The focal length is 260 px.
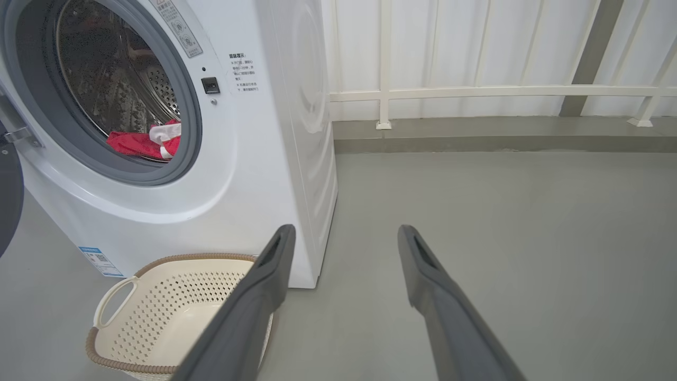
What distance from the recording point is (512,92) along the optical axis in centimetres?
117.9

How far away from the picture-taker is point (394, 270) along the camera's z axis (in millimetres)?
697

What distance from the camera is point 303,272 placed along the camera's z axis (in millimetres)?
599

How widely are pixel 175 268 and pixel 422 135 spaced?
44.49 inches

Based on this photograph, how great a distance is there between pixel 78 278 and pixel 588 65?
2137 millimetres

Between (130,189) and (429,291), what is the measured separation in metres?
0.644

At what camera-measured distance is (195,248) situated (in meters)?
0.587

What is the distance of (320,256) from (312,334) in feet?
0.629

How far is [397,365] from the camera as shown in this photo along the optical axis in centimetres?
50.4

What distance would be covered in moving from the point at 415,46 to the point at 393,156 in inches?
20.39

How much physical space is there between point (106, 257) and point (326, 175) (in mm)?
617

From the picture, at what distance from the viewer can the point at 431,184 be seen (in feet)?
3.348

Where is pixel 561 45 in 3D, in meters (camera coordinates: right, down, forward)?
(0.983, -0.728, 1.081)

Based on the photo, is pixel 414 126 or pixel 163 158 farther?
pixel 414 126

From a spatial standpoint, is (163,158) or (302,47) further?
(163,158)

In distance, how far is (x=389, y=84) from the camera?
1313 millimetres

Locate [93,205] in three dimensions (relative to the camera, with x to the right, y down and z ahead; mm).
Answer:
(-522, -15, 542)

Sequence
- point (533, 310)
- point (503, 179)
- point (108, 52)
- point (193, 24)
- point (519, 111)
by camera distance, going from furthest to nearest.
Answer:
point (519, 111) > point (503, 179) > point (108, 52) > point (533, 310) > point (193, 24)

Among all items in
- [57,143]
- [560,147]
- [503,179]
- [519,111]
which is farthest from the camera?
[519,111]

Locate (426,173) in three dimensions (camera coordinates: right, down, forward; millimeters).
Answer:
(375, -160, 1093)

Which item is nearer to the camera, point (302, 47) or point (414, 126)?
point (302, 47)

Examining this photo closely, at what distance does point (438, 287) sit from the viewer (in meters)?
0.075

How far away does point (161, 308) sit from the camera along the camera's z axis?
59.6 centimetres
